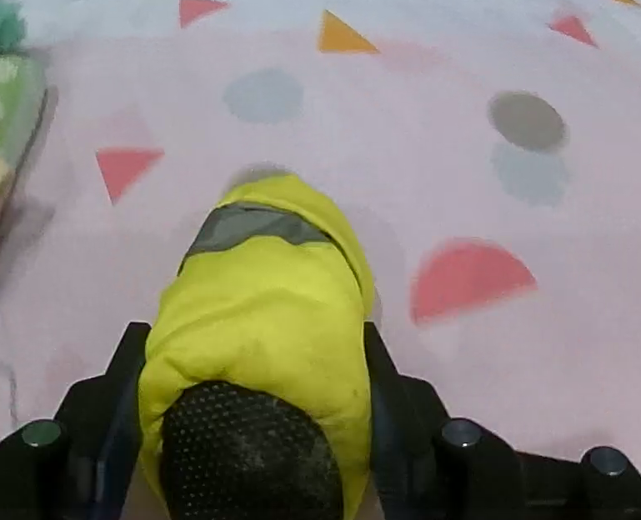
Let me know the depth of the table at x=549, y=90. Measure in centimetres. No need to be exact. Leave out the unit.
Answer:
19
Identify the one closer to the camera: the surface at x=297, y=202 or the surface at x=297, y=21.
Answer:
surface at x=297, y=202
What's the distance from my viewpoint to the surface at x=556, y=438, in centimetres? No need to be exact. Leave out the unit.
Answer:
12
